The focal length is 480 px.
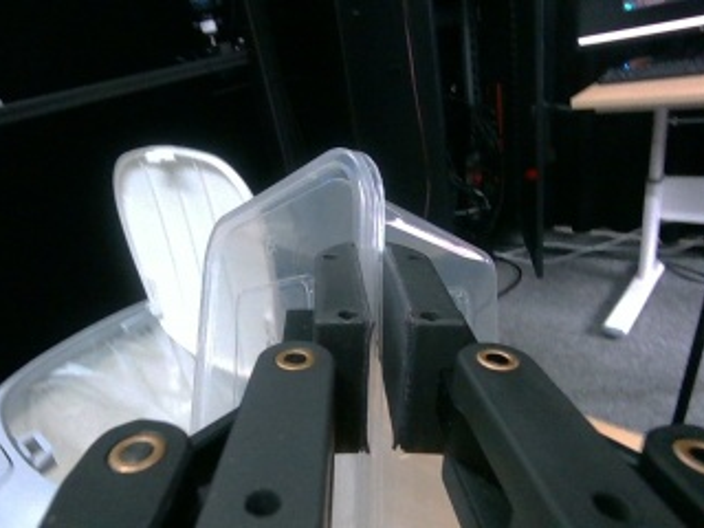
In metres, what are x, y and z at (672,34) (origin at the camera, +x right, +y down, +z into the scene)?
(0.941, -0.680, 1.468)

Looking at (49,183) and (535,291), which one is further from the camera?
(535,291)

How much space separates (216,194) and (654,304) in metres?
1.79

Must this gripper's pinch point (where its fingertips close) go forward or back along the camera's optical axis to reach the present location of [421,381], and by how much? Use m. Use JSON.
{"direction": "back", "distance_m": 0.032}

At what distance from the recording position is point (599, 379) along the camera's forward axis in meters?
1.41

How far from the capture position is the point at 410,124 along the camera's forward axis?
155.7cm

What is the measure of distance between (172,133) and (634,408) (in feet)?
4.88

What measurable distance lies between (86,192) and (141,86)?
323mm

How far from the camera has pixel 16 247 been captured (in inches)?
43.61

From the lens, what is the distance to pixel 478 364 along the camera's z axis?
7.3 centimetres

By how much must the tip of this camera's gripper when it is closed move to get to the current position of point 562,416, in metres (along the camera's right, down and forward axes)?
(0.025, 0.013, -0.051)

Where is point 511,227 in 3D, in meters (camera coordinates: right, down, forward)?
(0.714, -0.164, 2.208)

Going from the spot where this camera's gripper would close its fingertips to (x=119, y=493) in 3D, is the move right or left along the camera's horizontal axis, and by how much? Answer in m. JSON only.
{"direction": "left", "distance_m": 0.026}

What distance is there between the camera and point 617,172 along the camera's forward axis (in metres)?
1.98

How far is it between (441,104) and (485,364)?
62.37 inches

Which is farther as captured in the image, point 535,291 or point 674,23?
point 535,291

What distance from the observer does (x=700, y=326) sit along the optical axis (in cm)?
99.5

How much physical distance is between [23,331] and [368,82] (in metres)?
1.27

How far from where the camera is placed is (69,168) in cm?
117.5

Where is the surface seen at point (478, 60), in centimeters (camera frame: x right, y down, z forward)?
(51.2, -83.3, 198.5)

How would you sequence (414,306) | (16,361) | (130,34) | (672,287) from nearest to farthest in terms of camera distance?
(414,306), (16,361), (130,34), (672,287)

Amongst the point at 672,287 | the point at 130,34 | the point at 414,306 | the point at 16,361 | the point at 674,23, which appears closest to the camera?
the point at 414,306

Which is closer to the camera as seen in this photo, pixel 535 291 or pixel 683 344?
pixel 683 344

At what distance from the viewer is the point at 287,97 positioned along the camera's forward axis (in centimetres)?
158.2

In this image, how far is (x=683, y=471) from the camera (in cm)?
5.7

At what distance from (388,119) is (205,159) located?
4.563 feet

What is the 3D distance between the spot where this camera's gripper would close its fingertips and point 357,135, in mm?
1652
